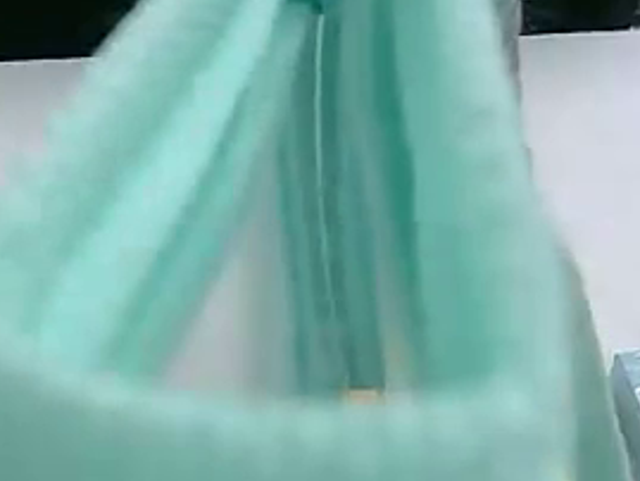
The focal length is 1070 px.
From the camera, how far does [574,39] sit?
536 millimetres

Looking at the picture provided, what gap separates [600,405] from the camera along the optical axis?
0.329m

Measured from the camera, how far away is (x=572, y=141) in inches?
18.29

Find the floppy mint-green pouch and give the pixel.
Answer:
[265, 413]

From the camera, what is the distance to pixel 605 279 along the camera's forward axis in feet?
1.289

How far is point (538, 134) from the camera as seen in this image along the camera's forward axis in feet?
1.533

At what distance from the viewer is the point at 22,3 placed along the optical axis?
0.691 metres

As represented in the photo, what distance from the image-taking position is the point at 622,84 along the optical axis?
0.504m

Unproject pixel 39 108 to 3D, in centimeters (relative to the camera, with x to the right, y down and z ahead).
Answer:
(-12.5, -5.9, 47.4)

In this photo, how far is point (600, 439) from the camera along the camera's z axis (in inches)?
12.50
